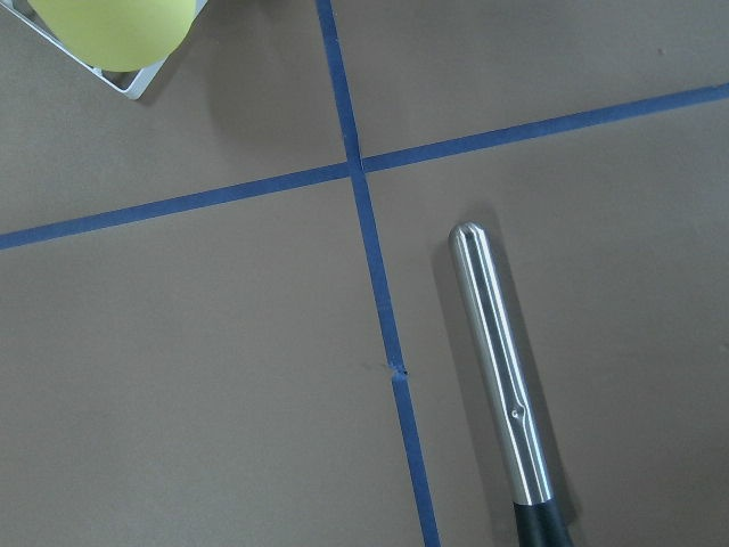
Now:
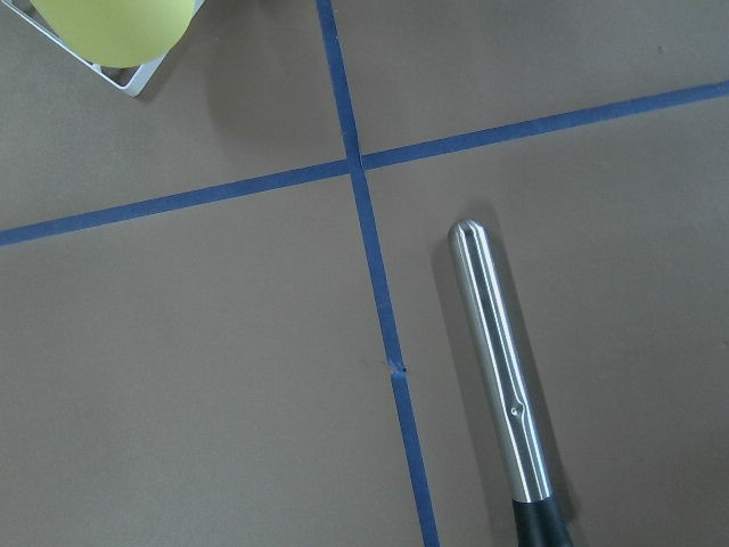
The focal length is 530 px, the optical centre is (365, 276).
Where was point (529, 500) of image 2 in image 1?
[530, 503]
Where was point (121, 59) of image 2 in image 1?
[122, 63]
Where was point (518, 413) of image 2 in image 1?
[519, 415]
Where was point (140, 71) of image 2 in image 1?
[141, 75]
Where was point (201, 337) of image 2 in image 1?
[201, 340]
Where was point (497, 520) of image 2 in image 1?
[498, 522]
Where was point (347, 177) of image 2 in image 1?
[348, 179]
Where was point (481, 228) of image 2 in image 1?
[481, 230]
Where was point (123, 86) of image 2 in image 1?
[124, 89]
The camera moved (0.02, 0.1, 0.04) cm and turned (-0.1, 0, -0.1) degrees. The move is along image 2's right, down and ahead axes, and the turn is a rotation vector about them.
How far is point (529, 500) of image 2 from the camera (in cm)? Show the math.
Same point in image 1: (530, 503)
Lens distortion: small
Without the rotation = (530, 503) rotated by (0.1, 0, 0.1) degrees = (529, 502)
Disparity in y = 502 - 500 = 2 px, too small to triangulate
Estimated depth ≈ 32.2 cm
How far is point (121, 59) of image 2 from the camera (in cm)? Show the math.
Same point in image 1: (122, 63)
Lens distortion: small
Without the rotation = (122, 63) rotated by (0.1, 0, 0.1) degrees = (122, 62)
Disparity in y = 62 - 59 = 3 px, too small to triangulate
Estimated depth ≈ 27.0 cm
